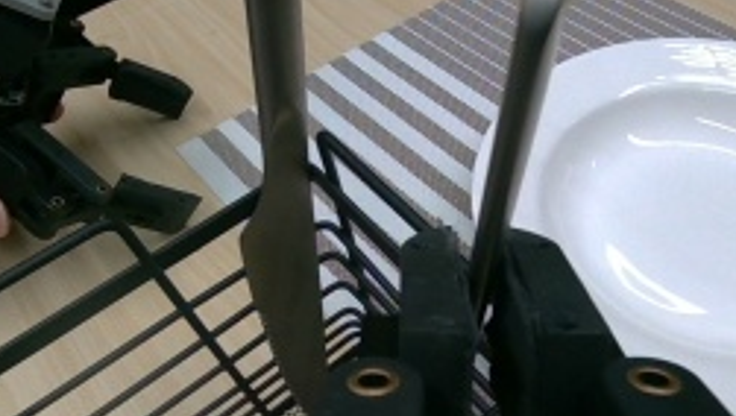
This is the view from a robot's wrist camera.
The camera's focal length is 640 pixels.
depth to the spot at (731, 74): 12.0 inches
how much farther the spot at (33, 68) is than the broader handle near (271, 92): 6.7 inches
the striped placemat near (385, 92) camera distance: 14.7 inches
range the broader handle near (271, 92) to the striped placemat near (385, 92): 9.4 inches
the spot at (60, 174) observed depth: 11.1 inches
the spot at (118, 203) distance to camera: 11.5 inches
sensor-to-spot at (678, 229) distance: 10.9 inches
